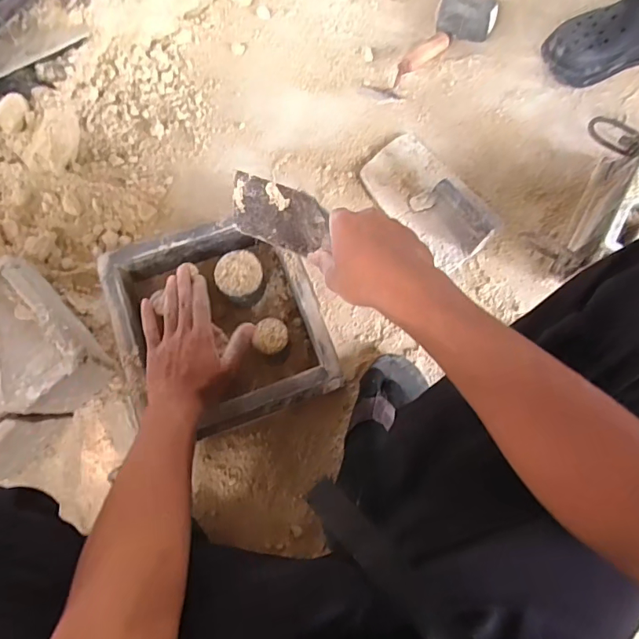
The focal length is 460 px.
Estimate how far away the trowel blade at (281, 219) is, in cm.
49.1
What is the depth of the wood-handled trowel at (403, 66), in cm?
79.3
